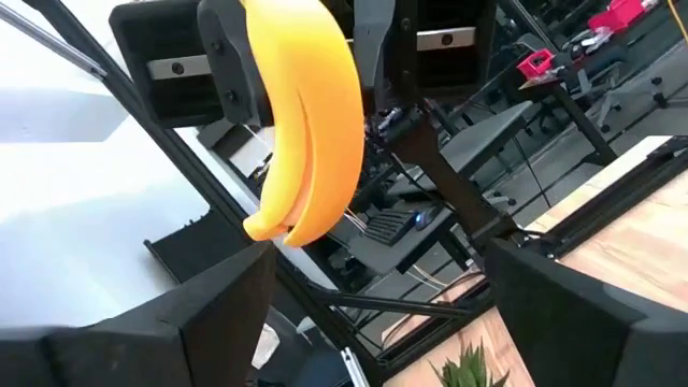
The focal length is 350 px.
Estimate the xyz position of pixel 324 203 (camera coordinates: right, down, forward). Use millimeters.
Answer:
(-9, 3, 113)

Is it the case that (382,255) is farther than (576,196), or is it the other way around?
(382,255)

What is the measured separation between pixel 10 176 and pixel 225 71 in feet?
11.271

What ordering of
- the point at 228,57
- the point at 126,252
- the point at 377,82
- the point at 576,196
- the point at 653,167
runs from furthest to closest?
the point at 126,252
the point at 576,196
the point at 653,167
the point at 228,57
the point at 377,82

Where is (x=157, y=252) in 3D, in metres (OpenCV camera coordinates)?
(-1.639, 0.489, 2.924)

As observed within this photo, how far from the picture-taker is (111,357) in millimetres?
44

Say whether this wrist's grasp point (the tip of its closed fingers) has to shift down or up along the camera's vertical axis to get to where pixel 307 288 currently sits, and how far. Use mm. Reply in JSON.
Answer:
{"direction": "down", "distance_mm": 165}

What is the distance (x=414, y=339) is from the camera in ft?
2.393

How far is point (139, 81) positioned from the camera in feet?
0.518

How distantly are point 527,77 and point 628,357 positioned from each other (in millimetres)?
3000

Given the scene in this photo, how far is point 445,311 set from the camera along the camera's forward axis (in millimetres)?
671

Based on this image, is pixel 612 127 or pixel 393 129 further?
pixel 612 127

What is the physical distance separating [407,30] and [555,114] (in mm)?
4281

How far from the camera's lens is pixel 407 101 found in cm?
16.9

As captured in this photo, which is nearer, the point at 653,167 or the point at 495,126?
the point at 653,167

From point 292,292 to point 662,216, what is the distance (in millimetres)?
642

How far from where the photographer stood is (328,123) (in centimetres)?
9.5

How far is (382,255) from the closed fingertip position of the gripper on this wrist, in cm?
113.3

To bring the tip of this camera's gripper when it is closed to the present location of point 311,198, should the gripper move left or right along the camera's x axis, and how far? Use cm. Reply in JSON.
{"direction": "left", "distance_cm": 2.3}

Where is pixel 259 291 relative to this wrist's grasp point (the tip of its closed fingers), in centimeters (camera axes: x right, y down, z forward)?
(-3.5, 0.7, -1.7)

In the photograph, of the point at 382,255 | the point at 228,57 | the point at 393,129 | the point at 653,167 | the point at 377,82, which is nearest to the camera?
the point at 377,82

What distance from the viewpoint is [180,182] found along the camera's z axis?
3.371 meters

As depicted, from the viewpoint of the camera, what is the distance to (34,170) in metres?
2.678

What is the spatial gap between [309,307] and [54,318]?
254.4 centimetres

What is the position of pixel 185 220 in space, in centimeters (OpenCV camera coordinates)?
(-160.1, 25.7, 334.7)

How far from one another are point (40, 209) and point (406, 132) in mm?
3131

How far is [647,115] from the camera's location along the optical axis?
2743mm
